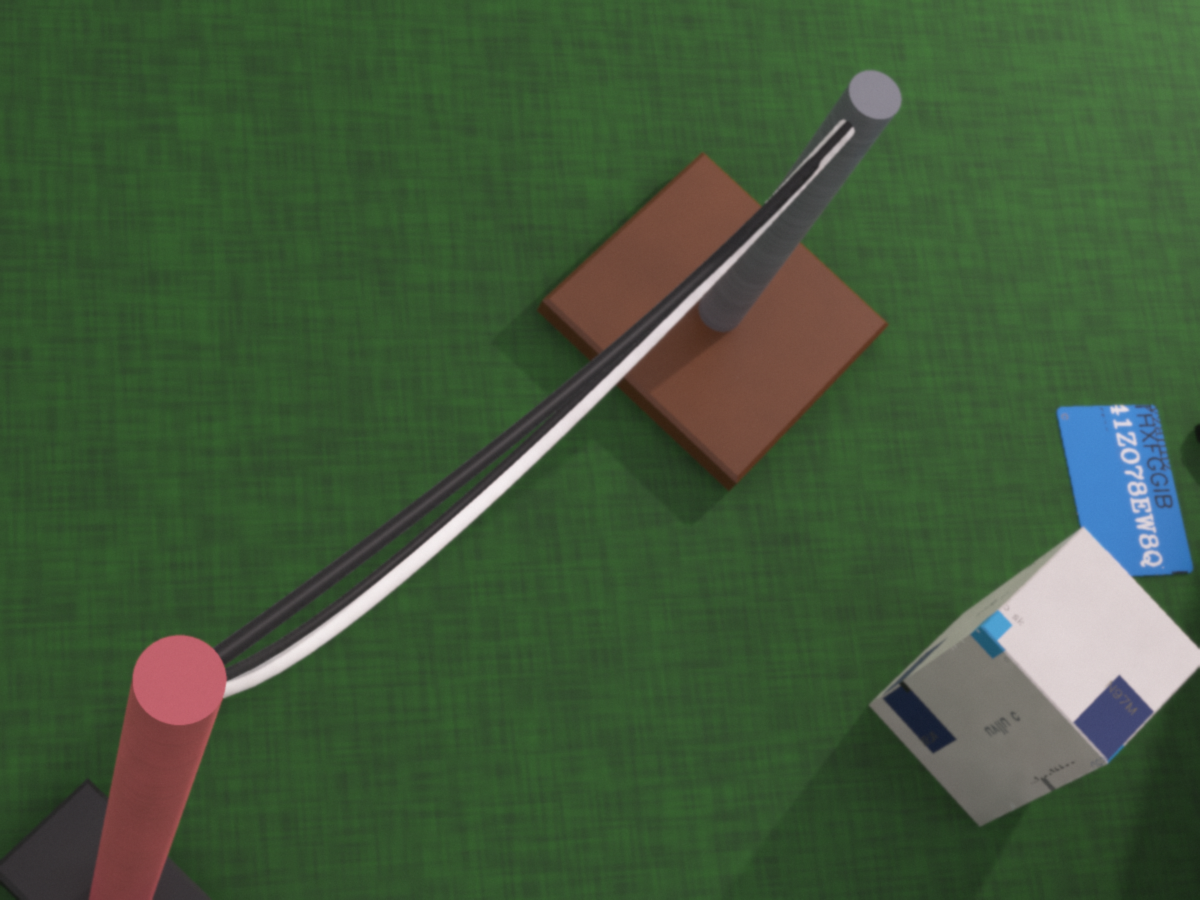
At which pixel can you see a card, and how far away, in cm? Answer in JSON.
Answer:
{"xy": [1125, 486], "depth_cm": 103.3}

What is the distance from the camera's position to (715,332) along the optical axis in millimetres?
991

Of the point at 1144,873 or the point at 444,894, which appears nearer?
the point at 444,894

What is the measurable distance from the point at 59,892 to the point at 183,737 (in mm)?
316

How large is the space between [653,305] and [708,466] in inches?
3.09

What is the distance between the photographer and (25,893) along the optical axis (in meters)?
0.828

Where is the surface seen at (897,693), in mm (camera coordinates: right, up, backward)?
(128, -105, -933)

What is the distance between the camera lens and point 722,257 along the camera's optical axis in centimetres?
81.0

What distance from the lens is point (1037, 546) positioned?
3.315ft

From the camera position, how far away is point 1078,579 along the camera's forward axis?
2.842 feet

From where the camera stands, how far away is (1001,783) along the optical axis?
91.3cm

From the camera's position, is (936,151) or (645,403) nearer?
(645,403)

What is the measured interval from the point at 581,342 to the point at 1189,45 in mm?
395

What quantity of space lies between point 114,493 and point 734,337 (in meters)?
0.287

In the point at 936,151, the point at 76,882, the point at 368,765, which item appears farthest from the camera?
the point at 936,151

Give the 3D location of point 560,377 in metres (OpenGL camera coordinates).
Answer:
(-0.018, 0.033, -0.980)

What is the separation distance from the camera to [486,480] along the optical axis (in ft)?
2.474

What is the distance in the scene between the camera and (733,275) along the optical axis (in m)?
0.949
